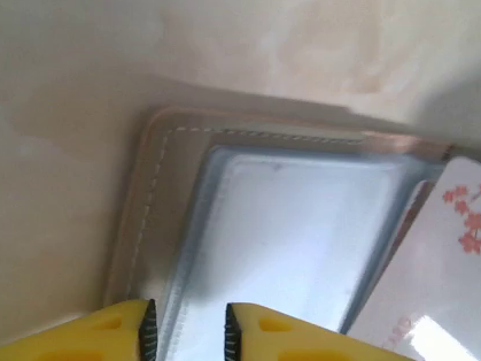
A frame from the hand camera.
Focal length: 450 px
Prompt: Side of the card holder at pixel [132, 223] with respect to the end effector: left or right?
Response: Going by the photo, left.

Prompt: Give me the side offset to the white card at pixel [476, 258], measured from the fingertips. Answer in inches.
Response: Estimate: 3.0 inches to the right.

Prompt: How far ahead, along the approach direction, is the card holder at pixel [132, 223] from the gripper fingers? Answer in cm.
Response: Looks like 0.5 centimetres.

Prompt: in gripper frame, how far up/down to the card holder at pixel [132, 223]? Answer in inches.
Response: The gripper should go 0.8 inches up.

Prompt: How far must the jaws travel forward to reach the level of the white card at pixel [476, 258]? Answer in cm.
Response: Approx. 2.6 centimetres.

